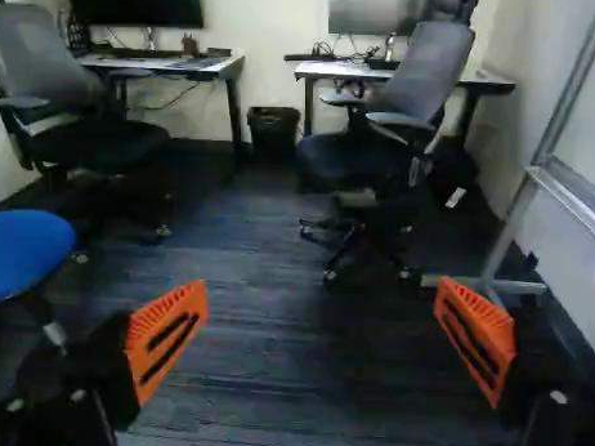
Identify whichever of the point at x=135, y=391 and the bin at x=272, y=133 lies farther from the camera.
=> The bin at x=272, y=133, it's more distant.
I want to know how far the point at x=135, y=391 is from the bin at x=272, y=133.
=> Straight line: 2.25 m.
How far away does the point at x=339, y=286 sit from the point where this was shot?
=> Estimated at 1.42 m.
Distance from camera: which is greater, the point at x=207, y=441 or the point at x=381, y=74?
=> the point at x=381, y=74
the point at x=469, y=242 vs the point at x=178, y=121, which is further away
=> My answer is the point at x=178, y=121.
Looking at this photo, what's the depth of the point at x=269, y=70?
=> Somewhere near 2.23 m.
